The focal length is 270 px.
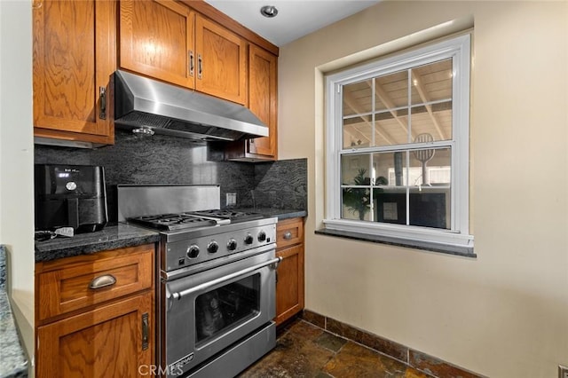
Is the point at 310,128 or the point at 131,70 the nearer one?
the point at 131,70

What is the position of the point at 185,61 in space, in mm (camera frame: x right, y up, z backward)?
(-640, 831, -1751)

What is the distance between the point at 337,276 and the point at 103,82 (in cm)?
198

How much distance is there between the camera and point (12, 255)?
25.7 inches

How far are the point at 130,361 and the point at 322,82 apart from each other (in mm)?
2274

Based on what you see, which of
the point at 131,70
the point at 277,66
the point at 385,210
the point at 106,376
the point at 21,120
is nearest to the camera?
the point at 21,120

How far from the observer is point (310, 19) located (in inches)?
80.3

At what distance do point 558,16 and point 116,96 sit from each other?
2251 mm

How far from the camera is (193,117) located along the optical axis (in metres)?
1.56

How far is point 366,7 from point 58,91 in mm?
1955

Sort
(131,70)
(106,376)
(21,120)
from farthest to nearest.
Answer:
(131,70) → (106,376) → (21,120)

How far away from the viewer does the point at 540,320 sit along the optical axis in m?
1.34

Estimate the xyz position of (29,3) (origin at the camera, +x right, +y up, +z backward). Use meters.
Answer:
(-0.62, 0.46, -0.66)

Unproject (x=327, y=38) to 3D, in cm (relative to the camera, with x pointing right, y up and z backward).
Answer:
(35, 120, -214)

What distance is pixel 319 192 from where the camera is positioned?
2.28 m

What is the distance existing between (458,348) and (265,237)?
1332mm

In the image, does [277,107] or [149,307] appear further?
[277,107]

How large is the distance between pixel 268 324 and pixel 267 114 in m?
1.68

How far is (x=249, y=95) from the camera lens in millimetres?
2205

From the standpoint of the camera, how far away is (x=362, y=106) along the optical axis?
2150 mm

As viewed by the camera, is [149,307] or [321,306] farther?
[321,306]

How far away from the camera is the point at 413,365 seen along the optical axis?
1.72 meters

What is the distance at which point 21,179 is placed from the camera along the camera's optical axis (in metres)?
0.66
